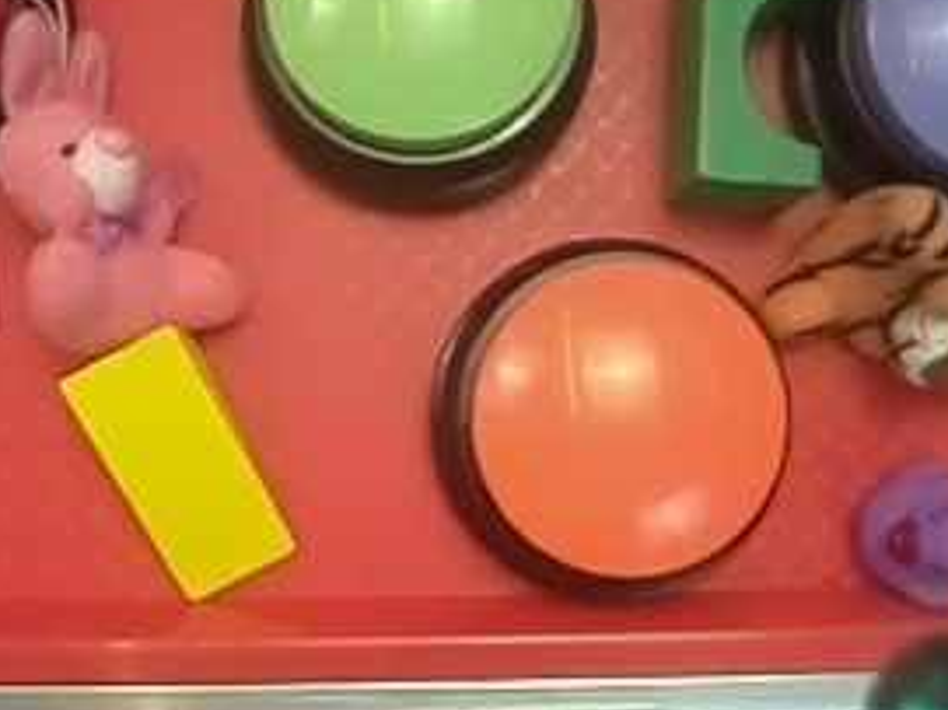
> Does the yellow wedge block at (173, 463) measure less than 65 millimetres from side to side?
Yes
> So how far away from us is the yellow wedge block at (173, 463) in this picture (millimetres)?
272 millimetres
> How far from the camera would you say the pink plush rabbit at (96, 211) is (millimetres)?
252 millimetres
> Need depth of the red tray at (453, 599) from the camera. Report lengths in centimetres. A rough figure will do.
29 centimetres
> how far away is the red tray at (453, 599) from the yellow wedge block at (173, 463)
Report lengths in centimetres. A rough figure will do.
8 centimetres
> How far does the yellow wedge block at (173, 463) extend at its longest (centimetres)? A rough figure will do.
6 centimetres
